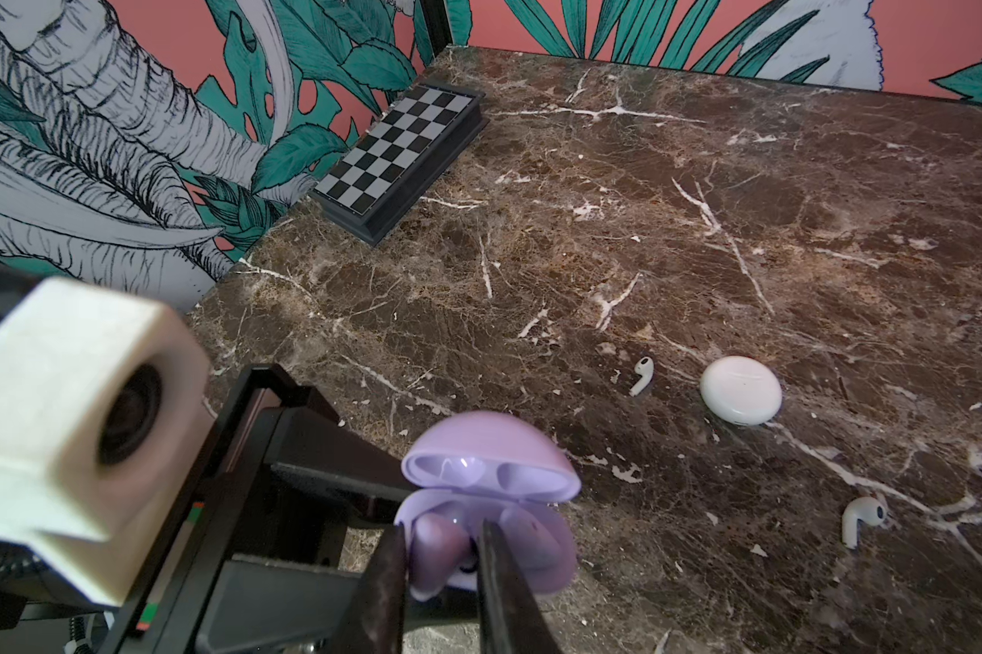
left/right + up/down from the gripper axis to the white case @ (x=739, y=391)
right by 23 centimeters, down by 8 centimeters

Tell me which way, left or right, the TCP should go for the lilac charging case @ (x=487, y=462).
right

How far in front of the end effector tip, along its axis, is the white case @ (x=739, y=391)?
roughly 17 centimeters

